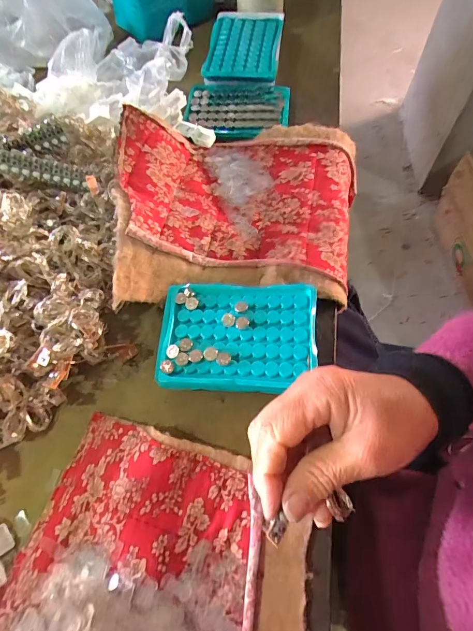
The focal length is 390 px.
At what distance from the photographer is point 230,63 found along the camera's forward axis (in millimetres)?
512

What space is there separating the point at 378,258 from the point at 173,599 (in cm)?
110.7

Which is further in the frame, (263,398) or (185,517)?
(263,398)

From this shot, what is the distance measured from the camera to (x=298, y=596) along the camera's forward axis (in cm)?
26.7

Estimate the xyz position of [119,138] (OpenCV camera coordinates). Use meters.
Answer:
(-0.126, -0.191, 0.417)

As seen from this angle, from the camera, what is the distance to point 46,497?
309mm

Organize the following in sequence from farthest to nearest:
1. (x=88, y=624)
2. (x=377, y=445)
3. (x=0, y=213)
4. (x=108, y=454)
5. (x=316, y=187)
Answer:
(x=316, y=187)
(x=0, y=213)
(x=108, y=454)
(x=88, y=624)
(x=377, y=445)

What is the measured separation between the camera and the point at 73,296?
13.54 inches

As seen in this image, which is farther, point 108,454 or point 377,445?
point 108,454

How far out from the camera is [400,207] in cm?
131.8

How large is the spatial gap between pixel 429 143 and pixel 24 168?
1.10 metres

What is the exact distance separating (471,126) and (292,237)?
96.3cm

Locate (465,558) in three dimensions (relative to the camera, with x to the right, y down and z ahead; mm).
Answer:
(145, 153, 245)

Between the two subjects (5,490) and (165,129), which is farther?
(165,129)

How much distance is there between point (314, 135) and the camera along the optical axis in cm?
45.0

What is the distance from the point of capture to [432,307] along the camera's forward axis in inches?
43.87

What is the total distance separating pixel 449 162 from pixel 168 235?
3.572ft

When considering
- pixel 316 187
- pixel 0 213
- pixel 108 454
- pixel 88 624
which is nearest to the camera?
pixel 88 624

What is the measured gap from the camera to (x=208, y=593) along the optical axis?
27.0 centimetres

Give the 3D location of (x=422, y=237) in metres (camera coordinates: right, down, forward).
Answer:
(0.593, -0.250, 1.234)

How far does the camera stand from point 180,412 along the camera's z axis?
1.107ft

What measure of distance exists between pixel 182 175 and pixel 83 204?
0.369ft

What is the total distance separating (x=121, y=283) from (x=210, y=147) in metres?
0.22
